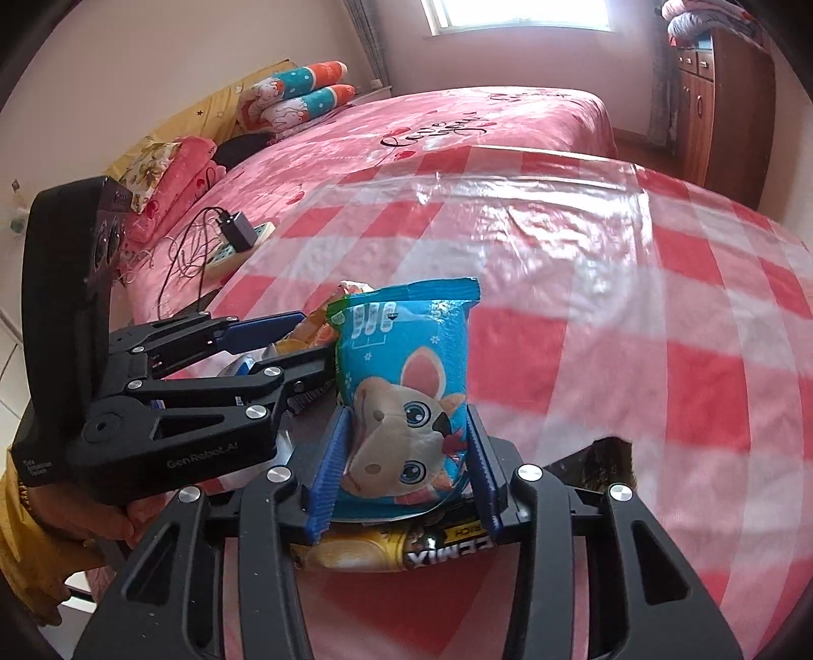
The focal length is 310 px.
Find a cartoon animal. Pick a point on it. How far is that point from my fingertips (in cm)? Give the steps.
Where the fingertips would meet: pixel (412, 422), depth ≈ 12.9 cm
Cartoon animal: pixel (405, 438), depth ≈ 9.8 cm
Ahead = object depth - fingertip depth = 9.8 - 12.9 = -3.1 cm
Right of the fingertips ≈ -0.3 cm
Down from the fingertips ≈ -0.3 cm
Straight-line distance = √(ahead² + right² + down²) = √((-3.1)² + (-0.3)² + (-0.3)²) = 3.1 cm
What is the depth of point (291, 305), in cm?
22.1
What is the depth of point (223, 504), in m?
0.063
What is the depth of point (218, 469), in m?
0.083
